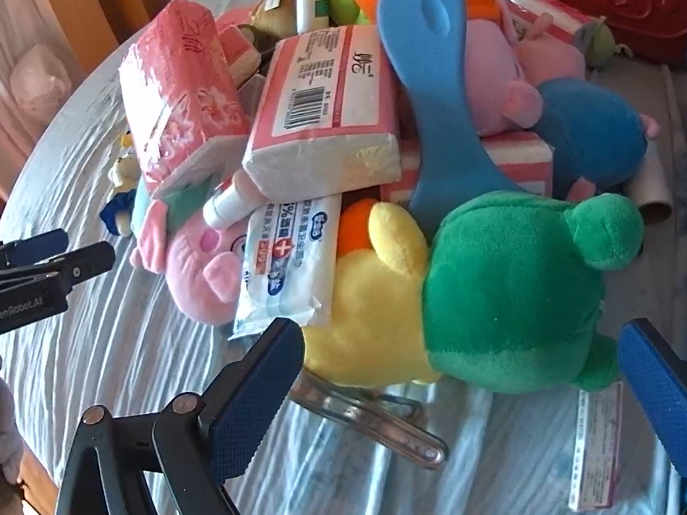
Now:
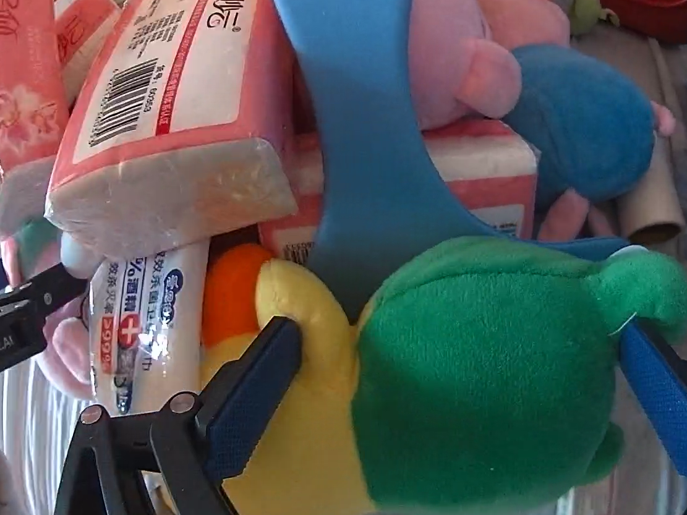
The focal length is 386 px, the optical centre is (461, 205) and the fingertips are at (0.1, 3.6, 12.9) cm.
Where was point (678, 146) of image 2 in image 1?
[678, 150]
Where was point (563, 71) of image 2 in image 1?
[575, 95]
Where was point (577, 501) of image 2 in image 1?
[591, 406]
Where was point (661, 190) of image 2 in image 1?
[655, 179]
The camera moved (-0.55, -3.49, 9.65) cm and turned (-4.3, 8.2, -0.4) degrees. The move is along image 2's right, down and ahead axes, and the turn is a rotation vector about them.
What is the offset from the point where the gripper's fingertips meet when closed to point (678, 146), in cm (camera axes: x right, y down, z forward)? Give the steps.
Same point in image 1: (678, 150)
Lens distortion: too large to triangulate
Depth by eye ~ 28.1 cm
Right of the camera ~ 18.0 cm
Down from the camera ~ -4.9 cm
From the fingertips = (right, down, depth) - fingertips = (18.0, -4.9, 28.1) - (0.1, 3.6, 12.9) = (17.9, -8.5, 15.2) cm
If I closed now, would that point be between the fingertips? no
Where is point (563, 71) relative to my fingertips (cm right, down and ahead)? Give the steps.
Same point in image 1: (575, 95)
Lens distortion: small
Corrected for the turn = (575, 95) rotated by (4.3, -8.2, 0.4) degrees = (520, 68)
Shift in x = 520 - 563 = -43 px
Pixels from centre = 520 - 461 = 59 px
Depth = (focal length * move right - pixels from centre * move ahead) / shift = (386 * (-0.55) - 59 * 9.65) / (-43) = (-212.3 - 569.35) / (-43) = -781.65 / (-43) = 18.2 cm
Right of the camera ~ 5.1 cm
Down from the camera ~ -6.8 cm
From the fingertips = (right, down, depth) - fingertips = (5.1, -6.8, 18.2) - (0.1, 3.6, 12.9) = (5.0, -10.4, 5.3) cm
If I closed now, would that point be between the fingertips? no
